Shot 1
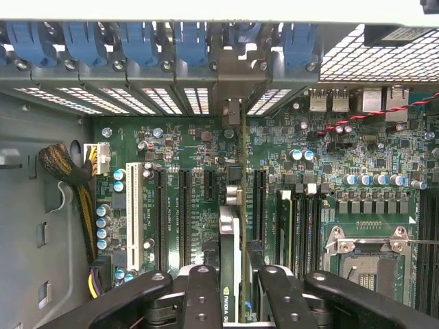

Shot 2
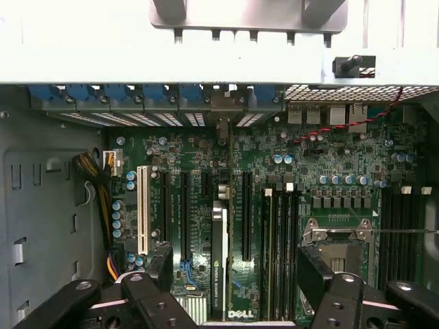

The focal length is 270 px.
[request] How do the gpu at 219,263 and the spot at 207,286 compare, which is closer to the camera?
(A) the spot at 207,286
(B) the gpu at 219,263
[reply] (B)
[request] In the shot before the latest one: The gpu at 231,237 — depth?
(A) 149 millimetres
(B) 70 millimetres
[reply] (A)
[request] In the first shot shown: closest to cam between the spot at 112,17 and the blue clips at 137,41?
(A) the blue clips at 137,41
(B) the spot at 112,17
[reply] (B)
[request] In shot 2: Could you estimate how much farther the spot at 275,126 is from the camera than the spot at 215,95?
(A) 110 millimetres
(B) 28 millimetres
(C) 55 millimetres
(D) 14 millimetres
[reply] (A)
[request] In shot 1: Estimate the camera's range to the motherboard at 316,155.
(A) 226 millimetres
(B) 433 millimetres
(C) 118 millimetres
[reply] (A)
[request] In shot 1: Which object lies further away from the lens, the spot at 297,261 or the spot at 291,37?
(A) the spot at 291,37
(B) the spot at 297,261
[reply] (B)
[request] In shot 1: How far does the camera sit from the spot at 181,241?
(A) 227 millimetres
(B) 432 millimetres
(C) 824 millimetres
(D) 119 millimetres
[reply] (A)
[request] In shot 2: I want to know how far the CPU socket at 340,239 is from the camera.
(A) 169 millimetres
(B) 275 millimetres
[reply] (B)
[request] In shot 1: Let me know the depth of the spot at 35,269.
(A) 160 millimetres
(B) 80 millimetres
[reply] (A)
